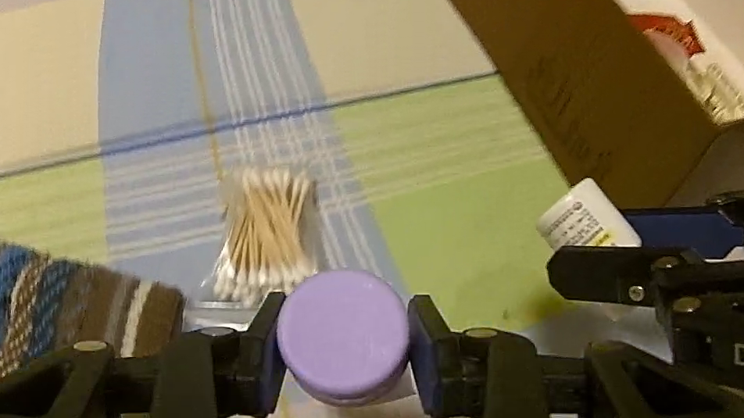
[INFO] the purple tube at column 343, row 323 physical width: 2.7 cm
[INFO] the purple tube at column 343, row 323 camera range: 11.8 cm
